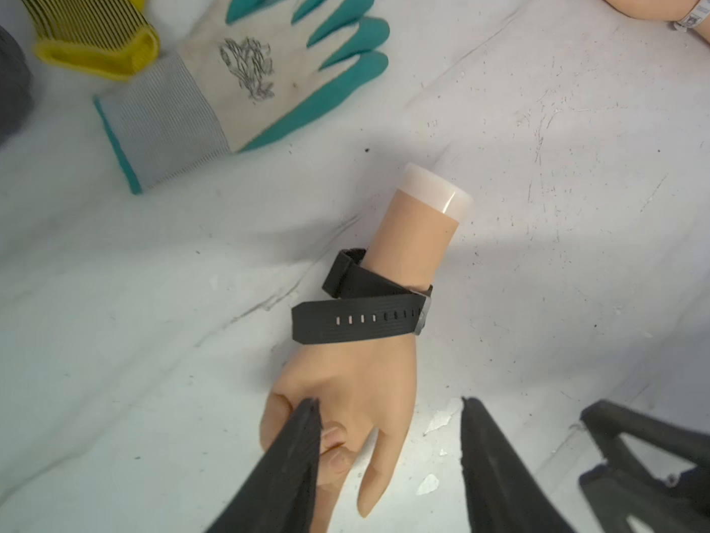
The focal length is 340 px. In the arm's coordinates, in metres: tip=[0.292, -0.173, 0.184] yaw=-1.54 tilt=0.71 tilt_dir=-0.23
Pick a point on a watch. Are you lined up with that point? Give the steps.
Watch: pixel (374, 308)
Going straight down, the gripper lands at: (354, 355)
Error right in the image ~ 0.008 m
Error up in the image ~ 0.027 m
Image right, in the arm's axes = (cos(yaw), sin(yaw)) = (cos(-1.54), sin(-1.54)) = (0.031, -1.000)
Image up, in the arm's axes = (-sin(yaw), cos(yaw)) = (1.000, 0.031)
Move = error right * image right + error up * image up = 0.008 * (0.031, -1.000) + 0.027 * (1.000, 0.031) = (0.027, -0.007) m
Goal = tip + move = (0.292, -0.173) + (0.027, -0.007) = (0.319, -0.180) m
Distance to move = sqrt(0.027**2 + (-0.007)**2) = 0.028 m
Lined up (within 0.02 m)? 0.028 >= 0.02, so no
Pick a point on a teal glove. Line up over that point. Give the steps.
Teal glove: pixel (273, 60)
Going straight down, the gripper lands at: (354, 355)
Error right in the image ~ -0.062 m
Error up in the image ~ 0.197 m
Image right, in the arm's axes = (cos(yaw), sin(yaw)) = (cos(-1.54), sin(-1.54)) = (0.031, -1.000)
Image up, in the arm's axes = (-sin(yaw), cos(yaw)) = (1.000, 0.031)
Move = error right * image right + error up * image up = -0.062 * (0.031, -1.000) + 0.197 * (1.000, 0.031) = (0.195, 0.068) m
Goal = tip + move = (0.292, -0.173) + (0.195, 0.068) = (0.487, -0.105) m
Distance to move = sqrt(0.195**2 + 0.068**2) = 0.207 m
Lined up to begin with (within 0.02 m)? 0.207 >= 0.02, so no
